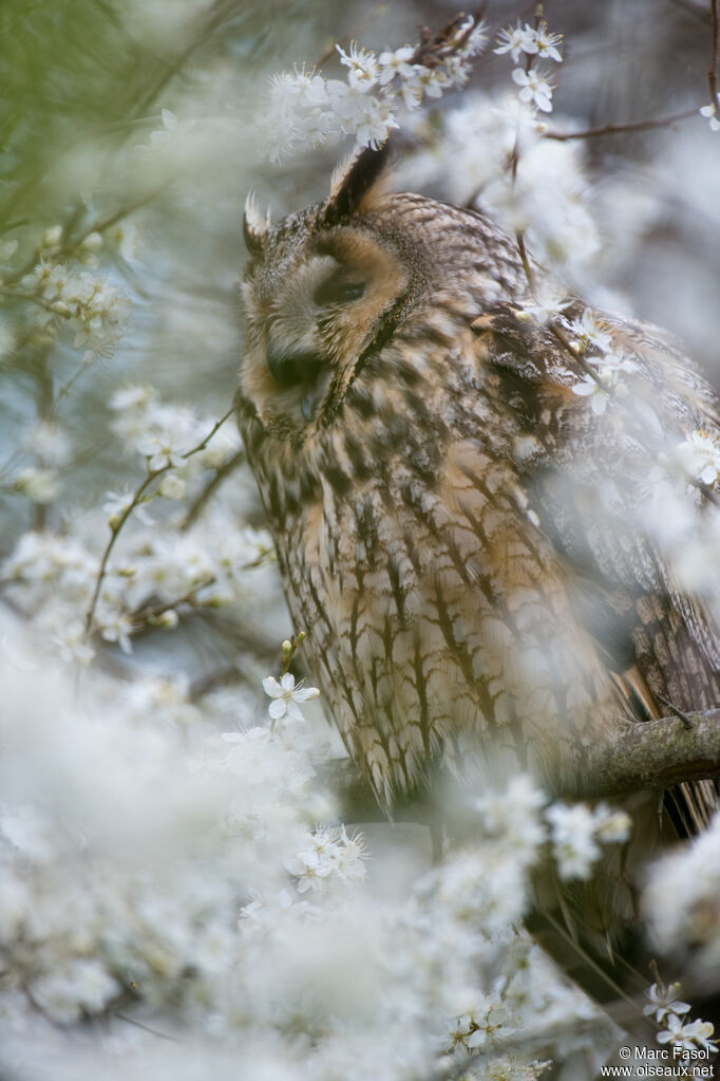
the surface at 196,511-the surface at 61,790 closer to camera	The surface at 61,790.
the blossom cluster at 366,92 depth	48 cm.
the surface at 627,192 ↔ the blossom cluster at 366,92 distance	13 cm.
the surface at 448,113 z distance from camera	53 cm.
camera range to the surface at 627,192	56 cm.
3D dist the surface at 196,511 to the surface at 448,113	19 cm.
